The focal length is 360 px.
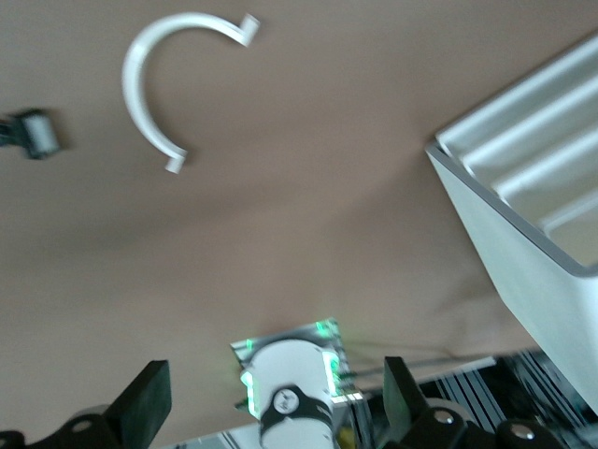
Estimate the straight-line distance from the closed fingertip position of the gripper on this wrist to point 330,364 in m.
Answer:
0.547

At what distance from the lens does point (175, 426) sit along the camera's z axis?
755 mm

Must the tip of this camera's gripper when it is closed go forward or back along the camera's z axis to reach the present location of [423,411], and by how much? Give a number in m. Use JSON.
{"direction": "back", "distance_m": 0.054}

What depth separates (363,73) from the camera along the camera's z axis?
42.8cm

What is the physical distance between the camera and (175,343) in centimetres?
62.5

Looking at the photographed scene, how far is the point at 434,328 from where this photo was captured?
689 mm

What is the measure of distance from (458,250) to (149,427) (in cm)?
55.8

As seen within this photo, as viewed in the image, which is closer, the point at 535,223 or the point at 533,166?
the point at 535,223

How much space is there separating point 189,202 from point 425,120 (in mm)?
330

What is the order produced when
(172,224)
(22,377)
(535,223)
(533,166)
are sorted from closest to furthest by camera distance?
(535,223) → (533,166) → (172,224) → (22,377)

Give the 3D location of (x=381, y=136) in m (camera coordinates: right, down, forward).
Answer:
(0.104, -0.121, 0.472)

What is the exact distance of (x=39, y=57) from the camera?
0.380 metres

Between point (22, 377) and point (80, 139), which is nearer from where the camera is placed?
point (80, 139)

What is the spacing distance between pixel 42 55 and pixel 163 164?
161 millimetres

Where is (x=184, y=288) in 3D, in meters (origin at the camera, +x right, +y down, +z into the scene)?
(-0.183, 0.094, 0.565)

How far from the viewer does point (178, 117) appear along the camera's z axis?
0.429 m

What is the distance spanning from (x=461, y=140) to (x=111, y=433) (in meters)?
0.480

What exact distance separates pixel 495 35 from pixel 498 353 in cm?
62.2

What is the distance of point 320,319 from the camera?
63.8 centimetres

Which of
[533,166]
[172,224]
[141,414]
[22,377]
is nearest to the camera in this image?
[141,414]

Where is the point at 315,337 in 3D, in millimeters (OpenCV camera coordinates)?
(24, 198, 659)

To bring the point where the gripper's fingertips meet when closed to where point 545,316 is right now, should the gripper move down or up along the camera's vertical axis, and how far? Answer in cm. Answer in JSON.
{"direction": "down", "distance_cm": 3.8}

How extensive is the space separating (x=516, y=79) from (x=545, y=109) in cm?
8.3

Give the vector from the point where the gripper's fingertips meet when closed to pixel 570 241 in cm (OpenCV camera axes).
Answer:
(22.7, -5.2, 12.5)

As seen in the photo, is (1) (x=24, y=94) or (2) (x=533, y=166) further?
(1) (x=24, y=94)

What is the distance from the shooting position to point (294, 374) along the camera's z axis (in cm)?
62.1

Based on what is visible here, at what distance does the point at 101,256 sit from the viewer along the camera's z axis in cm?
51.7
